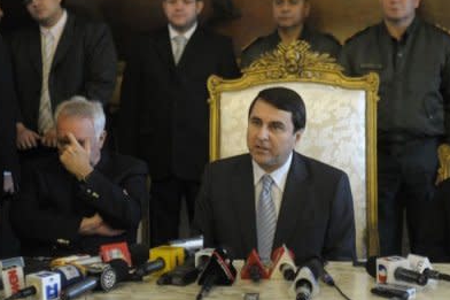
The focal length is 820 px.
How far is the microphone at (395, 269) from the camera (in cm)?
221.7
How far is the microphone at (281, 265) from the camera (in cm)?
229.9
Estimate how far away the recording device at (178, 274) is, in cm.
225.8
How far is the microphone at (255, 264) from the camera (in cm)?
229.9
